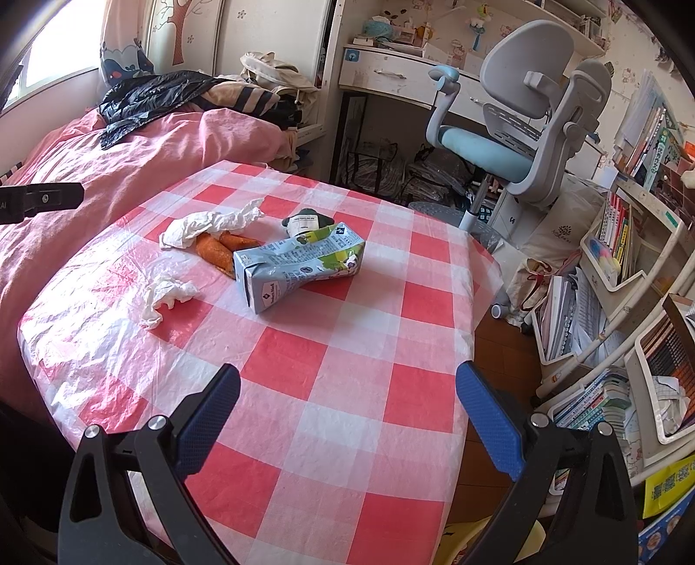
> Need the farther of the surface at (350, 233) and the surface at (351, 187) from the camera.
the surface at (351, 187)
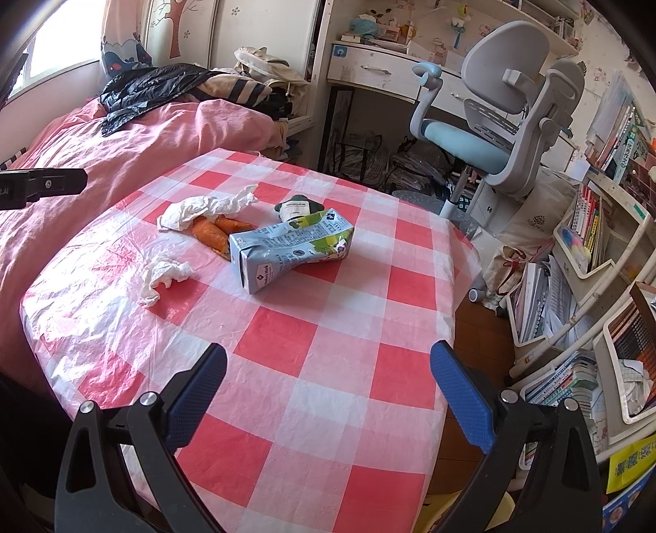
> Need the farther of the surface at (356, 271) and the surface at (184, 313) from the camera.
the surface at (356, 271)
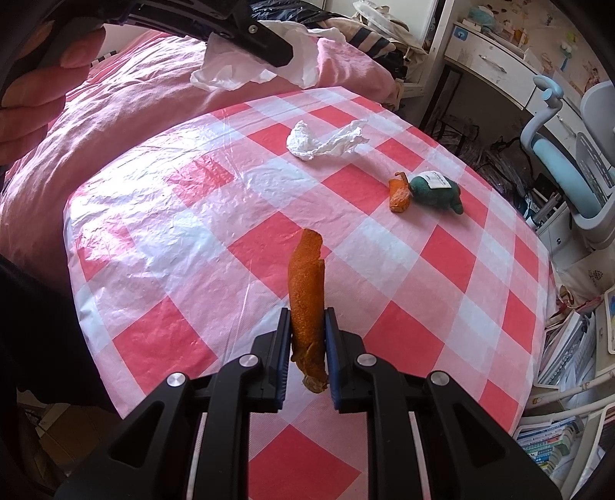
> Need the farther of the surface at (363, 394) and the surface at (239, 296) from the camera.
the surface at (239, 296)
